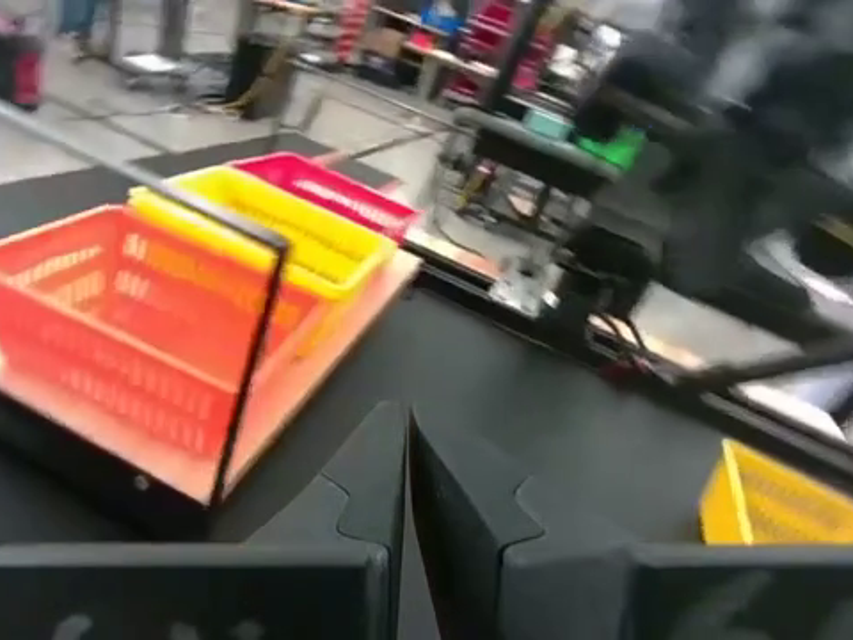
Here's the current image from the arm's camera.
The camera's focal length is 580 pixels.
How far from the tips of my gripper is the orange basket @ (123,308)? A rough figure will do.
319 millimetres.
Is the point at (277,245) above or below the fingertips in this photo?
Above.
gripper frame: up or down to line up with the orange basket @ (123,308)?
Down.
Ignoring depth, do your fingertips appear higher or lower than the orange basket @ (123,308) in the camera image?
Lower.
